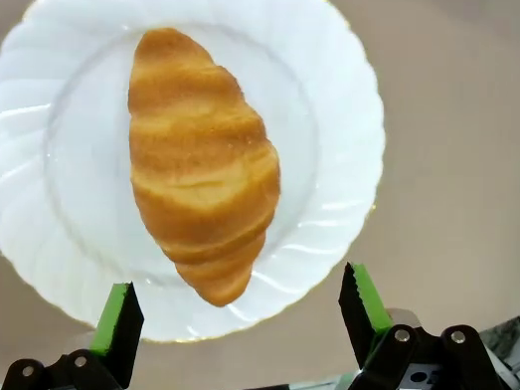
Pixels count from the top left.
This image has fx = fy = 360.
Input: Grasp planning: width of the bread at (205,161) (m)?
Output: 0.066 m or so.
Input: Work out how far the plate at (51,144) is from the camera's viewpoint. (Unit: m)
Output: Its depth is about 0.165 m.
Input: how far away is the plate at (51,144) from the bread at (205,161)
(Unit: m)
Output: approx 0.079 m
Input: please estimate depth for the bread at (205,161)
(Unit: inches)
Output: About 5.7 in.
